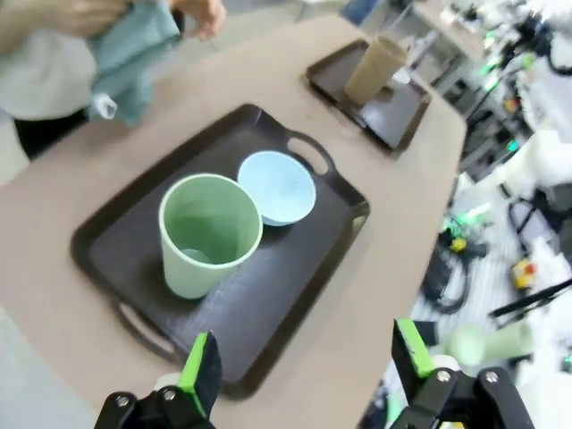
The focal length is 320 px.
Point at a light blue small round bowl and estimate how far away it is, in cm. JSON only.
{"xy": [276, 187], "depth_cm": 44.8}
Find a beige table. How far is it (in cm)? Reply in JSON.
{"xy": [392, 260], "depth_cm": 55.3}
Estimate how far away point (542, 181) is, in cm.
69.8
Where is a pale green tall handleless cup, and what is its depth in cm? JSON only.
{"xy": [210, 234], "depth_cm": 36.1}
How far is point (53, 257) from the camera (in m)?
0.321
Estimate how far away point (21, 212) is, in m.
0.318
